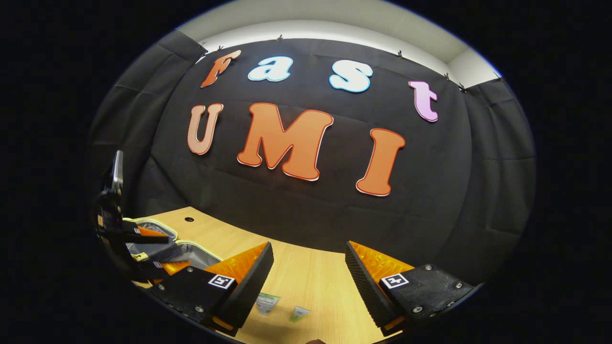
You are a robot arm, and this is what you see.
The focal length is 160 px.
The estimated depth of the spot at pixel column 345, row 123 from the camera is 563 millimetres.
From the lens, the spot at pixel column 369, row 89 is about 531 millimetres away.
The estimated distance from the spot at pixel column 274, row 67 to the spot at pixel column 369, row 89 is 486 millimetres.
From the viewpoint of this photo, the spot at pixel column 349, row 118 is 559 millimetres away.
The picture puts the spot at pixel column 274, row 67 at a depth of 572 millimetres.
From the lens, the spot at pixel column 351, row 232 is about 638 millimetres away.
